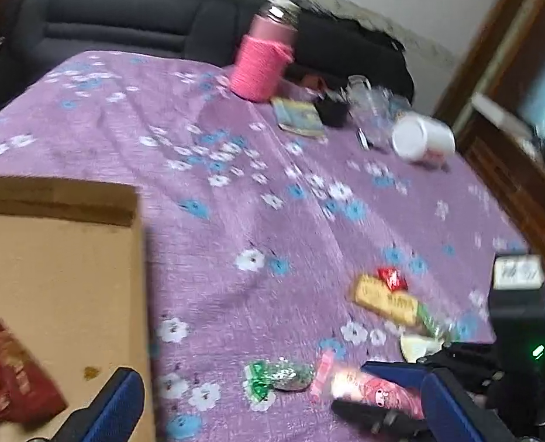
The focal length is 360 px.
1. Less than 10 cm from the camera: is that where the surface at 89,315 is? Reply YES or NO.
NO
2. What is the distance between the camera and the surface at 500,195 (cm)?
around 117.7 cm
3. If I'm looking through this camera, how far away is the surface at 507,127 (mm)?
around 1206 mm
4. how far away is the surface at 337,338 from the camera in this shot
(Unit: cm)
around 28.0 cm
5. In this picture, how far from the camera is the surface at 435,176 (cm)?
around 63.6 cm
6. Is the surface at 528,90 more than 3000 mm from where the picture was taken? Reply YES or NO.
NO
